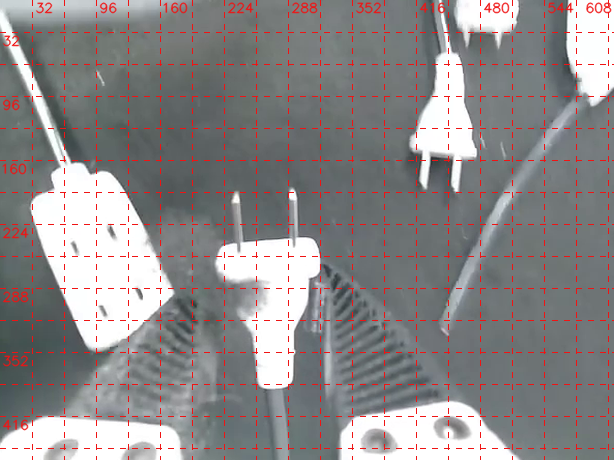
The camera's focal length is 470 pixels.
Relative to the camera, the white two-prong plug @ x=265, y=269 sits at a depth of 4.4 inches.
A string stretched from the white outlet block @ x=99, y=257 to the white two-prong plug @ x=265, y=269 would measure 3.0 inches.
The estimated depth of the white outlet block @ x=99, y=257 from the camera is 6.3 inches.
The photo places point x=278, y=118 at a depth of 7.3 inches.
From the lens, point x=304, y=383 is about 7.0 inches away.
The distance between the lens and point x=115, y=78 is 6.8 inches.
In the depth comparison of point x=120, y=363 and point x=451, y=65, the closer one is point x=120, y=363.
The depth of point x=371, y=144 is 7.6 inches.
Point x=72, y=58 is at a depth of 6.7 inches.
